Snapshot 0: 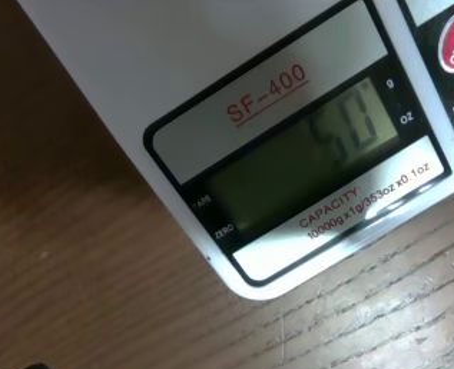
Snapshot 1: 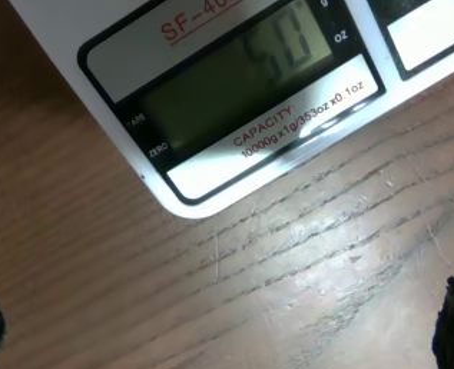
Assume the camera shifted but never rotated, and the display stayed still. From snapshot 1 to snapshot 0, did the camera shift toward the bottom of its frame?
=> no
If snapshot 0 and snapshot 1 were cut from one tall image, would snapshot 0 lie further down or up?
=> up
